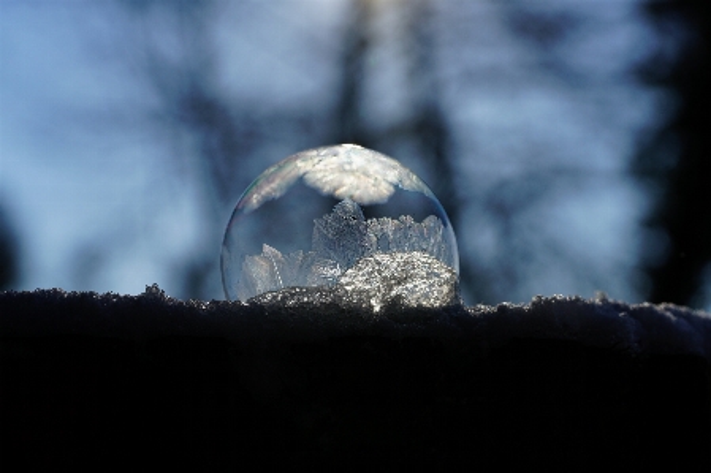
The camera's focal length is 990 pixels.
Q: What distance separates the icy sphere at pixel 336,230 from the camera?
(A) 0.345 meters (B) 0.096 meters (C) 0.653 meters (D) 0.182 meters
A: D
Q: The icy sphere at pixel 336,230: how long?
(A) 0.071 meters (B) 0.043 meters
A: B
